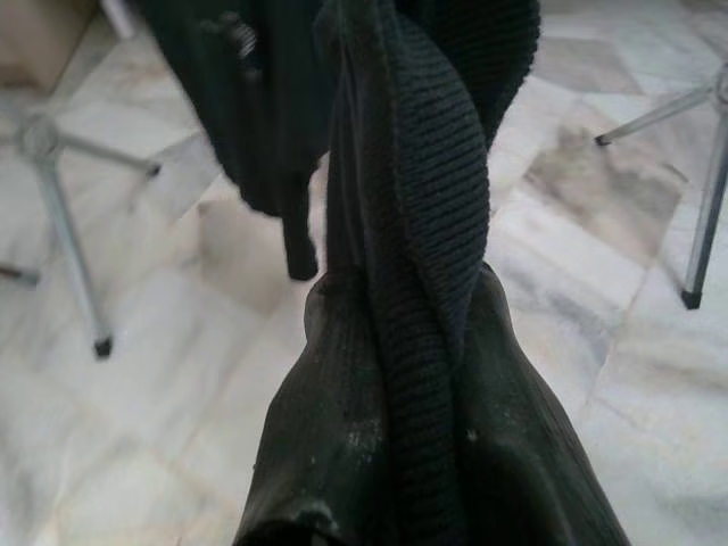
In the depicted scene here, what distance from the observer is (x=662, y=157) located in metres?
1.01

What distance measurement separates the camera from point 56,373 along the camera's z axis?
31.69 inches

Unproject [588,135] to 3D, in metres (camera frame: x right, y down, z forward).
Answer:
(0.526, -0.332, 1.056)

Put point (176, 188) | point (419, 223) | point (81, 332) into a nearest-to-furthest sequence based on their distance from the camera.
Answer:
point (419, 223) → point (81, 332) → point (176, 188)

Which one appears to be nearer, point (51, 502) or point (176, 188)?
point (51, 502)

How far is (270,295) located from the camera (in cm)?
85.6

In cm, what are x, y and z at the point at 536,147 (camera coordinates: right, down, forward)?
(39.5, -29.9, 103.9)

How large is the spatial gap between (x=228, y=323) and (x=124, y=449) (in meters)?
0.26

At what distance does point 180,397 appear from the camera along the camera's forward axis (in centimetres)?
77.0

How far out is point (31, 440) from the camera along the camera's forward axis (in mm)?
749

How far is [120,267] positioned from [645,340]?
100.1cm

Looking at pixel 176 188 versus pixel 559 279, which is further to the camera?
pixel 176 188

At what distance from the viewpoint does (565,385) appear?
74.9 centimetres

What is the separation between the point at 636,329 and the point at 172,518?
823 mm

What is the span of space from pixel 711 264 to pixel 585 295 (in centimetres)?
26.6

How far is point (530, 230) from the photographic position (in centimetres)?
91.2

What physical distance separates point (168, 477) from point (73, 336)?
339 mm

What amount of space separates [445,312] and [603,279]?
2.964 feet

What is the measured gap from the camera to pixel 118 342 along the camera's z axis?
828 millimetres

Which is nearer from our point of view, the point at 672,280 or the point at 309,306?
the point at 309,306

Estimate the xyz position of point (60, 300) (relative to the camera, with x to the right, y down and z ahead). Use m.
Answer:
(-0.592, 0.046, 0.877)

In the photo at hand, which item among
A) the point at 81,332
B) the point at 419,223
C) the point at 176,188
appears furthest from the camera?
the point at 176,188

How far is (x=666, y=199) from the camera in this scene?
0.95 metres
